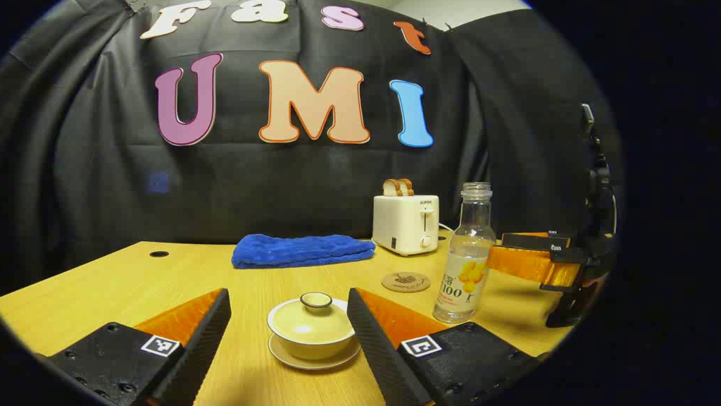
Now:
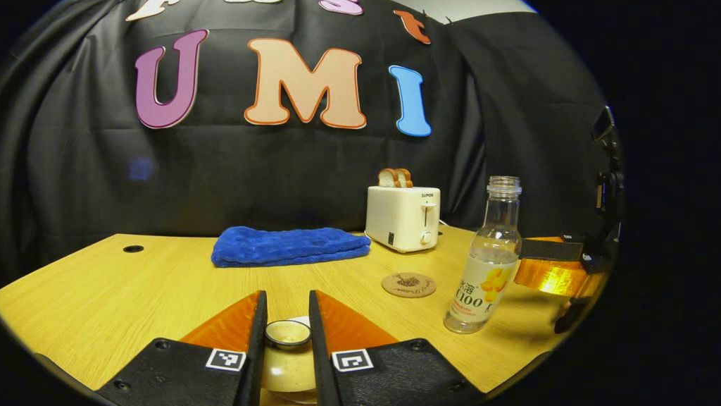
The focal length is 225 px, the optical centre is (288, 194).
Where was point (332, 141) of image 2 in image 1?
[339, 155]
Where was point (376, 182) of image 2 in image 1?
[381, 192]
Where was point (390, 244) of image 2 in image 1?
[393, 248]
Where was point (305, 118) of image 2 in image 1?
[314, 135]
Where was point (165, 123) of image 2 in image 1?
[188, 141]
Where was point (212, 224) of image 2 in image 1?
[233, 232]
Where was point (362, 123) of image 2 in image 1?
[365, 138]
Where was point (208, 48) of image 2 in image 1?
[223, 69]
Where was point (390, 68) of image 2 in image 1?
[391, 83]
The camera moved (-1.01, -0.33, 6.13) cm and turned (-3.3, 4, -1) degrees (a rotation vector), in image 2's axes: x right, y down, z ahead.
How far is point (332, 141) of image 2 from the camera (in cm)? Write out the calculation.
In image 1: (339, 155)
Lens distortion: too large to triangulate
Estimated depth ≈ 60.9 cm
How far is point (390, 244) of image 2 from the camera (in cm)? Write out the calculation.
In image 1: (393, 248)
Lens distortion: too large to triangulate
Estimated depth ≈ 46.8 cm
